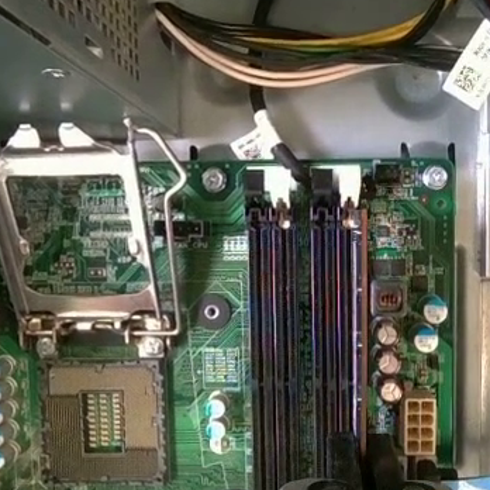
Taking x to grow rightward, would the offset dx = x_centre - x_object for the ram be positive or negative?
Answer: negative
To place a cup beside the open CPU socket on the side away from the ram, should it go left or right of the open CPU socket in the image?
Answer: left
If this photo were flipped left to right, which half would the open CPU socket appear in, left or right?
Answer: right
